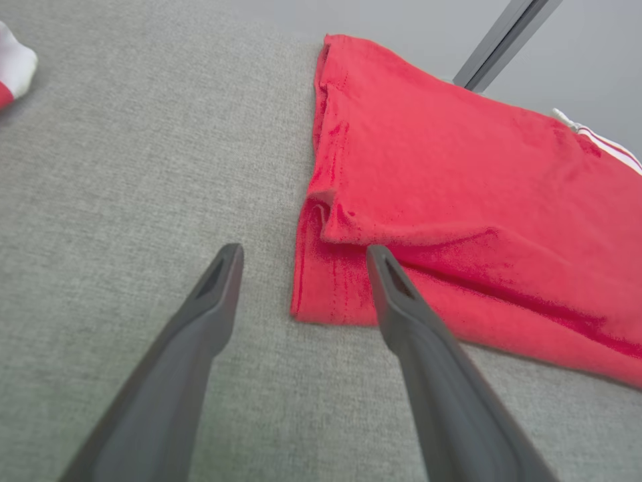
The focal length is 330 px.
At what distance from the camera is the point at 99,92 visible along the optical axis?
15.4 cm

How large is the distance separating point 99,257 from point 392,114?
0.188 meters

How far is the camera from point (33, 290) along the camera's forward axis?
10.5 cm

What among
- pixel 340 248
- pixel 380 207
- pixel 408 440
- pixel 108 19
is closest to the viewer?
pixel 408 440

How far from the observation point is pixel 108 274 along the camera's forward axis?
0.376 feet

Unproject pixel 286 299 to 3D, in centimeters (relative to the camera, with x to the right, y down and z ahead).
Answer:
(-1.4, 2.3, 12.9)

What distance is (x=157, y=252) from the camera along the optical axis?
0.124 m

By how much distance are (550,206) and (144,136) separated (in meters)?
0.243

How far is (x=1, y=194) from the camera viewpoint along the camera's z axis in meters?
0.117

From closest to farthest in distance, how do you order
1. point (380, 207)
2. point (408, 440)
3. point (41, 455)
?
point (41, 455)
point (408, 440)
point (380, 207)

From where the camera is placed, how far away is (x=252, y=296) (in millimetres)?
126

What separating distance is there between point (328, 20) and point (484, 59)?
0.264 metres

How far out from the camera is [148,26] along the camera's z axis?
0.645ft

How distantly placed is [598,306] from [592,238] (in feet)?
0.226

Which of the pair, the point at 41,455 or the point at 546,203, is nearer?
the point at 41,455

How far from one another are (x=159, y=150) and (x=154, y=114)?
0.083 ft

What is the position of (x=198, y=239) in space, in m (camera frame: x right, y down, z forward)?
(-0.049, -0.001, 0.131)

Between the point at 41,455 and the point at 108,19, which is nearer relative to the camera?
the point at 41,455

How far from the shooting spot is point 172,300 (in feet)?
0.383

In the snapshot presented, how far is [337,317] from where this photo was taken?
0.128m

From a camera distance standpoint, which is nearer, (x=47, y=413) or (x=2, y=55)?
(x=47, y=413)

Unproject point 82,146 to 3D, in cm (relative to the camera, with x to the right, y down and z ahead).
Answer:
(-10.2, -4.0, 13.6)
